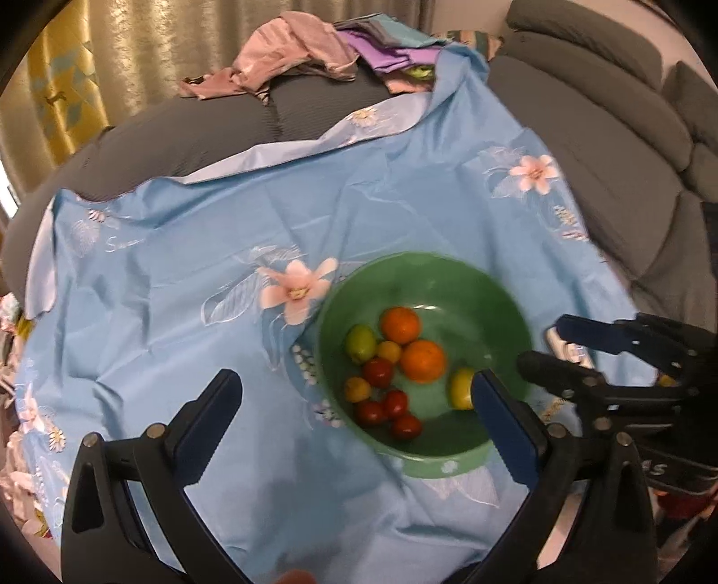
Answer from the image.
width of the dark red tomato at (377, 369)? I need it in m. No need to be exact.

roughly 0.03 m

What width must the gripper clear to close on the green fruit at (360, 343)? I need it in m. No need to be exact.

roughly 0.03 m

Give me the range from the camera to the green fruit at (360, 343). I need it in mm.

roughly 277 mm

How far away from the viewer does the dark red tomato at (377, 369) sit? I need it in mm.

roughly 261 mm

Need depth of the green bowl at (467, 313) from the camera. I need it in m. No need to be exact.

roughly 0.30 m

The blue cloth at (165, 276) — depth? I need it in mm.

roughly 343 mm

